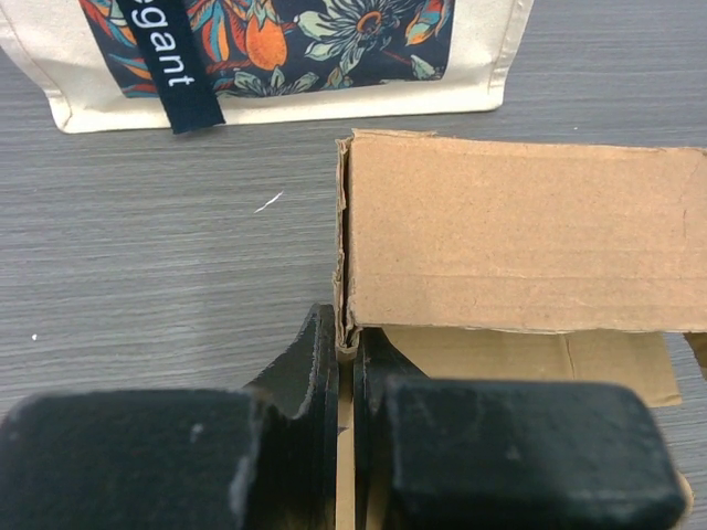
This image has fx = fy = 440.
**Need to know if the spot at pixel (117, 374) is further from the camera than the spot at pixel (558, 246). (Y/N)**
Y

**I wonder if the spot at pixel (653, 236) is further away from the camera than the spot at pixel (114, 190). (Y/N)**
N

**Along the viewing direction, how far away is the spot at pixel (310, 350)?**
103 mm

